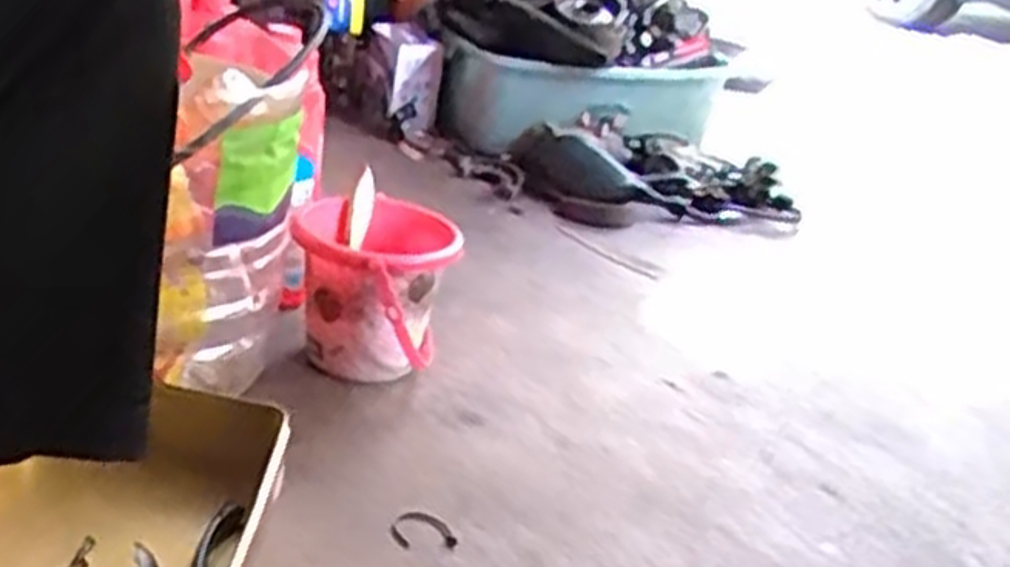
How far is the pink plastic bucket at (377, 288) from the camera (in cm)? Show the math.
Endpoints: (369, 168), (369, 383)
Physical size ≈ 19.6 cm
Size in the image = 383 - 168 = 215 px
Focal length ≈ 1140 px
Depth = focal length × physical size / size in the image = 1140 × 19.6 / 215 = 103.9 cm
